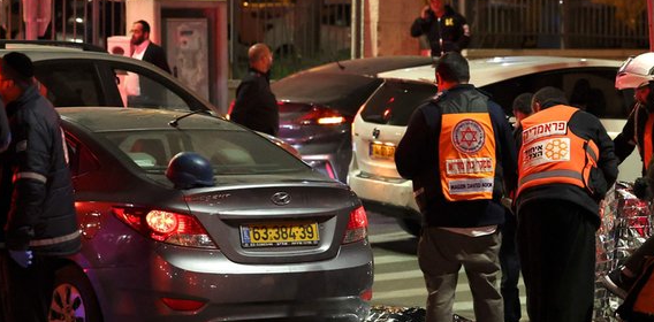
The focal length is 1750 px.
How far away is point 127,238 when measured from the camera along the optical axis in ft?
29.8

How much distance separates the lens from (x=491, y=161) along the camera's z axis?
8986 millimetres

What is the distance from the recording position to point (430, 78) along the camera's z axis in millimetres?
14388

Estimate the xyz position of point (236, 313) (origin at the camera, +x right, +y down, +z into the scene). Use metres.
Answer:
(-0.47, 0.79, 9.00)

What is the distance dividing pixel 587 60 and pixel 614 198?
497cm

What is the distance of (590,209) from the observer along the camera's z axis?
9221 mm

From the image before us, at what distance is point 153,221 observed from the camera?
29.7ft

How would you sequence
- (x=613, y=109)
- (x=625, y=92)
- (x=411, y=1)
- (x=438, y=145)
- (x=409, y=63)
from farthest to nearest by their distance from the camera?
(x=411, y=1), (x=409, y=63), (x=613, y=109), (x=625, y=92), (x=438, y=145)

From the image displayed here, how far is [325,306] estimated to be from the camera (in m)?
9.30

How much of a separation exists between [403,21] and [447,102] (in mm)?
14533

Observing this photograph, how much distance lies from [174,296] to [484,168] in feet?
5.62

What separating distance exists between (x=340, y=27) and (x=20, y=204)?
1504 cm

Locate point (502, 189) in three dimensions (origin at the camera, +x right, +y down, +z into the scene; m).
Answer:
(0.91, 0.15, 9.06)

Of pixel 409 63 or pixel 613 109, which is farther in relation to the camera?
pixel 409 63

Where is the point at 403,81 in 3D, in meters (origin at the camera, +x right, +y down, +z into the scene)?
(0.64, -0.67, 14.65)

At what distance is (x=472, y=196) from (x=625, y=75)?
1.40 meters

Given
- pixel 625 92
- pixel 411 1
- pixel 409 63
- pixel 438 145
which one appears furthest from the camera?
pixel 411 1

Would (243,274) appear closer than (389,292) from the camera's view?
Yes

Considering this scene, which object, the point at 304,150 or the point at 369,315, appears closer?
the point at 369,315

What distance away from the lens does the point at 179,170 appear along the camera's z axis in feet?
30.0

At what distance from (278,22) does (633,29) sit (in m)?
5.61

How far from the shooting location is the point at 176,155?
942cm

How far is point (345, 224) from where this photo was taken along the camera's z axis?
956 cm
